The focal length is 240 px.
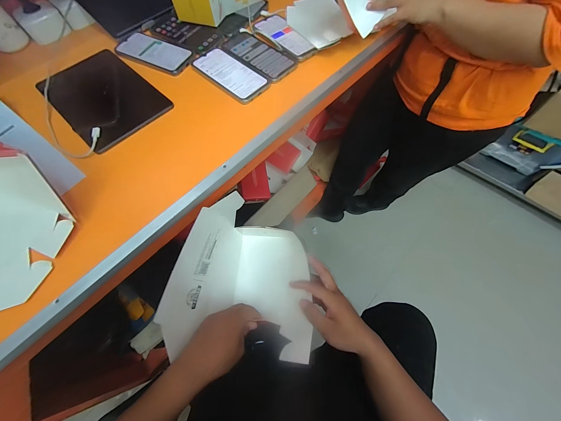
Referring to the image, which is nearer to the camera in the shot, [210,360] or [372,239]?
[210,360]

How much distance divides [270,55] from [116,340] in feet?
3.117

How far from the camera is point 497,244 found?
1562 millimetres

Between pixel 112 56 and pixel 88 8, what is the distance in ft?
0.598

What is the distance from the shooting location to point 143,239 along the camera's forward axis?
345 mm

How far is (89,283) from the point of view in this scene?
0.323 m

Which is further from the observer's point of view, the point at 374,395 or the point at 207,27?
the point at 207,27

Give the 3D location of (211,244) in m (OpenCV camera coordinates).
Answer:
(-0.121, 0.059, 0.412)

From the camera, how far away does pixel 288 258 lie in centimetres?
48.9

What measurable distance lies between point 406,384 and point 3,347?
55.3 cm

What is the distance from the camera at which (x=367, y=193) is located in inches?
48.79

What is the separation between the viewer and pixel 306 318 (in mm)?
404

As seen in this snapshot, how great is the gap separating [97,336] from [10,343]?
0.526 meters

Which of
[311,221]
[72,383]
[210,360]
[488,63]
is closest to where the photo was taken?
[210,360]

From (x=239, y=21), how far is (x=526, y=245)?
198.0cm

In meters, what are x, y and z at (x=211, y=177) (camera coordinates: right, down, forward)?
(-0.114, -0.055, 0.391)

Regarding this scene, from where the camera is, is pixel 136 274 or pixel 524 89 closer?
pixel 524 89

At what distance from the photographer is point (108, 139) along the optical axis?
0.422 m

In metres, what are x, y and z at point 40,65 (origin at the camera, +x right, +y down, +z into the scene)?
(-0.521, -0.315, 0.513)

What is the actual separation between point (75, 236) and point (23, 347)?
148 millimetres

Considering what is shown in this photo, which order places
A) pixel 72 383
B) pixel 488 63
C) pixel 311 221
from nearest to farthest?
pixel 488 63
pixel 72 383
pixel 311 221

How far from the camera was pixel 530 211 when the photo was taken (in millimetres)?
1354

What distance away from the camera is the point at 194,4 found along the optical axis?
0.508 metres
